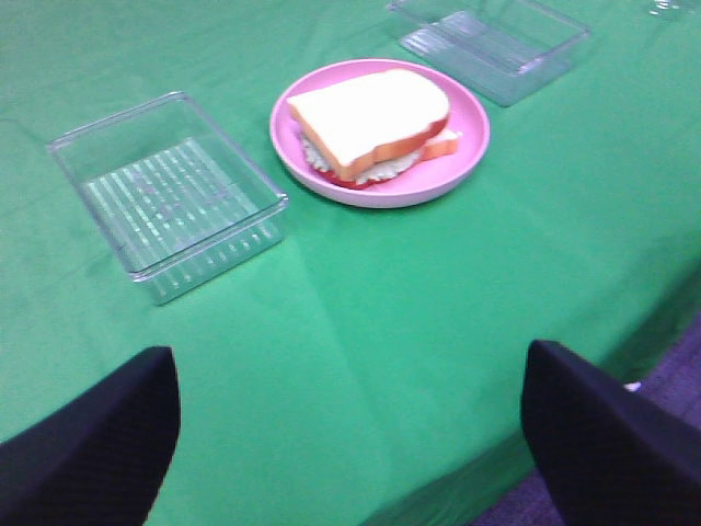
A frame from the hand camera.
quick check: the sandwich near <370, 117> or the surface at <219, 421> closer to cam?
the surface at <219, 421>
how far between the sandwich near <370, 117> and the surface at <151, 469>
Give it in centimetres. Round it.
43 centimetres
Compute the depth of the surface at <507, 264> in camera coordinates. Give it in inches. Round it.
18 inches
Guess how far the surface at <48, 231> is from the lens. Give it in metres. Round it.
0.48 metres
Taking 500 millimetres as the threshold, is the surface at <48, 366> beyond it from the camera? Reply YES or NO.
NO
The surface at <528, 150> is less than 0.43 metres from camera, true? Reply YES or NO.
NO
